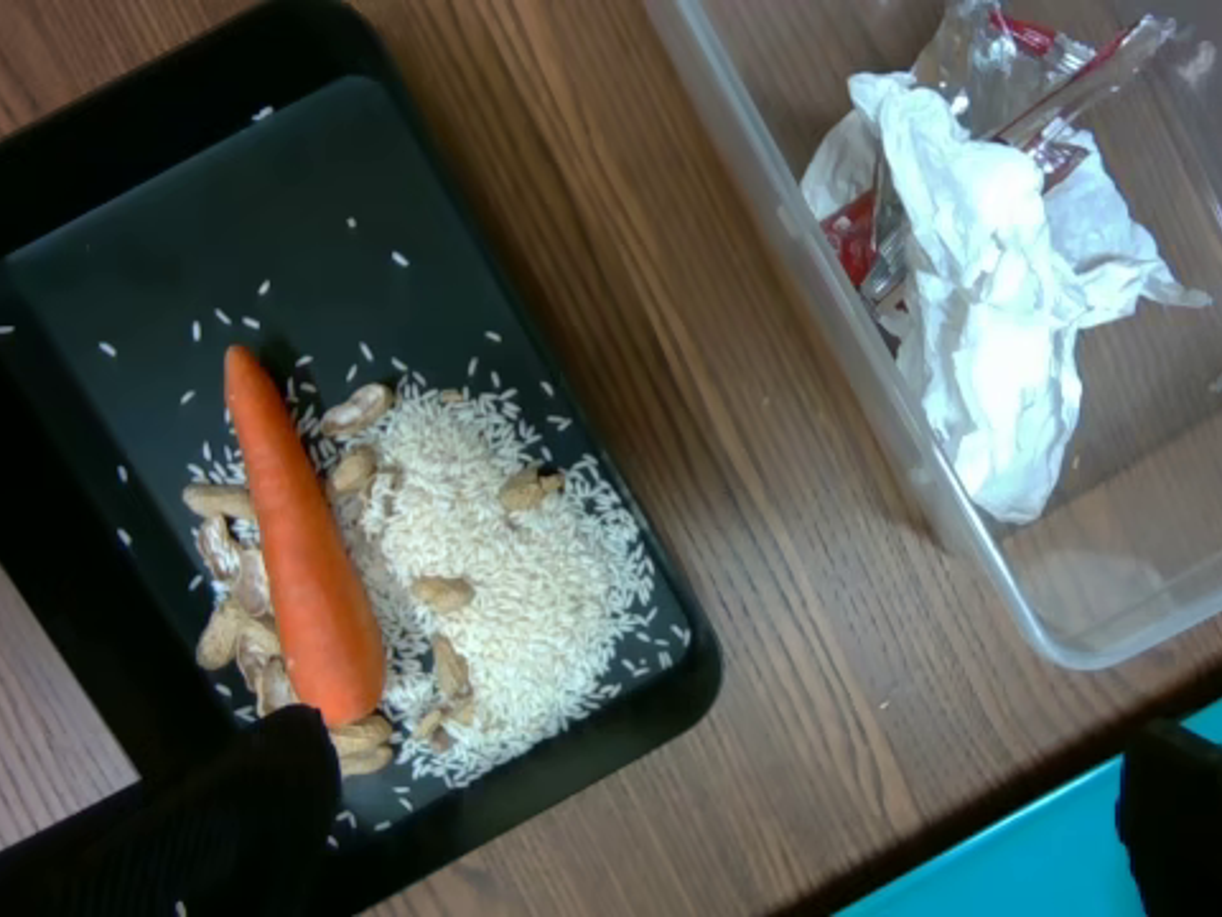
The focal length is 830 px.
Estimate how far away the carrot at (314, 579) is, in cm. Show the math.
Physical size ≈ 13.2 cm
Opposite edges: (253, 355), (352, 718)
Size in pixels = √((352 - 253)² + (718 - 355)²) = 376 px
Depth = focal length · physical size / size in pixels = 830 · 13.2 / 376 = 29.1 cm
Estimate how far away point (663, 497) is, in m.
0.314
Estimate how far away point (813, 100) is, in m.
0.306
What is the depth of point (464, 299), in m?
0.301
